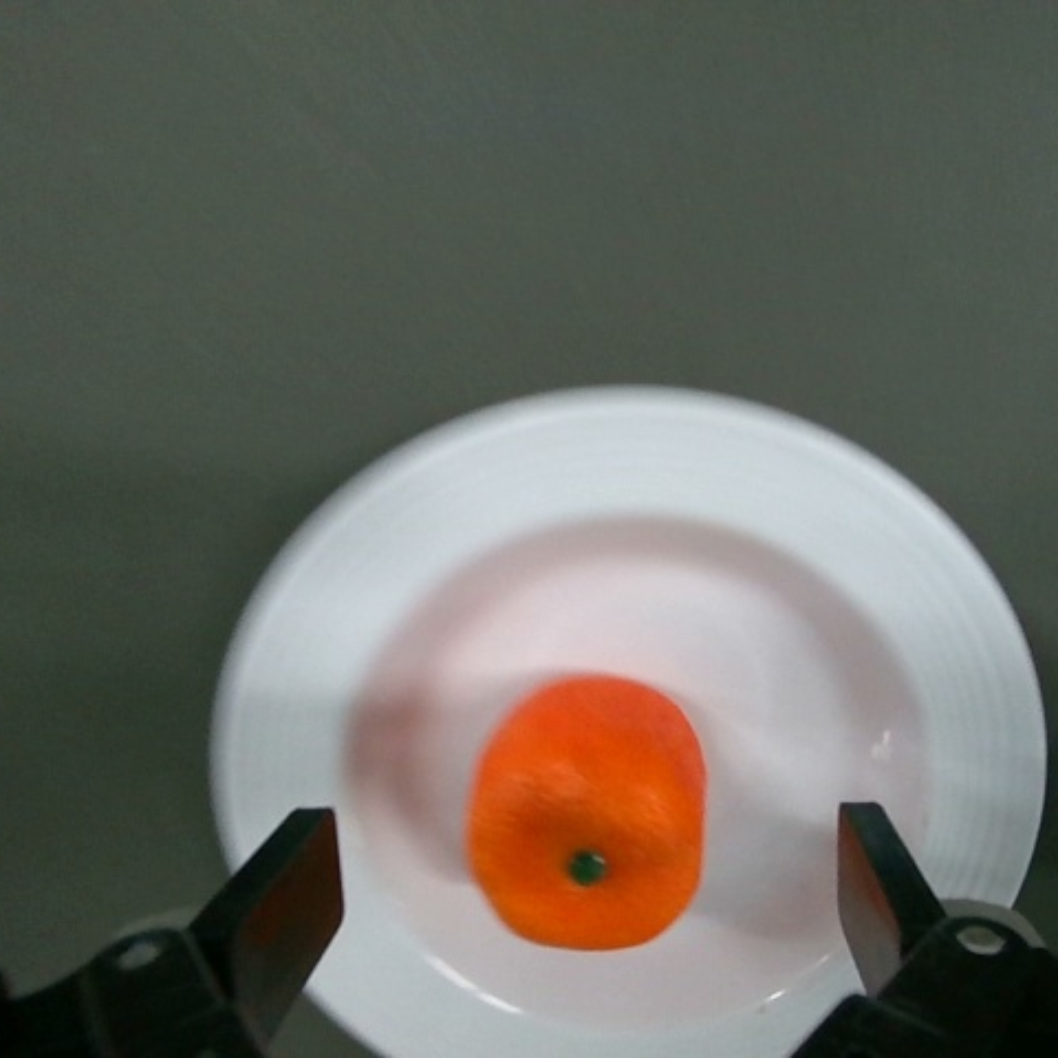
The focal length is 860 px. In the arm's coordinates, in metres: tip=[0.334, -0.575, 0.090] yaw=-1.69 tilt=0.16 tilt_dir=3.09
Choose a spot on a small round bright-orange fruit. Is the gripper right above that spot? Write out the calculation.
Small round bright-orange fruit: at (587, 812)
Spot straight below the gripper: (601, 741)
Gap right in the picture ≈ -0.003 m
Gap up in the picture ≈ -0.010 m
Picture right, in the arm's axes = (cos(yaw), sin(yaw)) = (cos(-1.69), sin(-1.69)) = (-0.119, -0.993)
Picture up, in the arm's axes = (-sin(yaw), cos(yaw)) = (0.993, -0.119)
Move = gap right · picture right + gap up · picture up = -0.003 · (-0.119, -0.993) + (-0.010) · (0.993, -0.119) = (-0.010, 0.004) m
Goal = tip + move = (0.334, -0.575) + (-0.010, 0.004) = (0.324, -0.571) m
Distance to move = √((-0.010)² + 0.004²) = 0.011 m
Lined up (within 0.02 m)? 0.011 < 0.02, so yes
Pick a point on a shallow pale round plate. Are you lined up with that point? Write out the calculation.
Shallow pale round plate: at (935, 640)
Spot straight below the gripper: (601, 741)
Gap right in the picture ≈ 0.092 m
Gap up in the picture ≈ 0.013 m
Picture right, in the arm's axes = (cos(yaw), sin(yaw)) = (cos(-1.69), sin(-1.69)) = (-0.119, -0.993)
Picture up, in the arm's axes = (-sin(yaw), cos(yaw)) = (0.993, -0.119)
Move = gap right · picture right + gap up · picture up = 0.092 · (-0.119, -0.993) + 0.013 · (0.993, -0.119) = (0.002, -0.093) m
Goal = tip + move = (0.334, -0.575) + (0.002, -0.093) = (0.336, -0.668) m
Distance to move = √(0.002² + (-0.093)²) = 0.093 m
Lined up (within 0.02 m)? 0.093 ≥ 0.02, so no
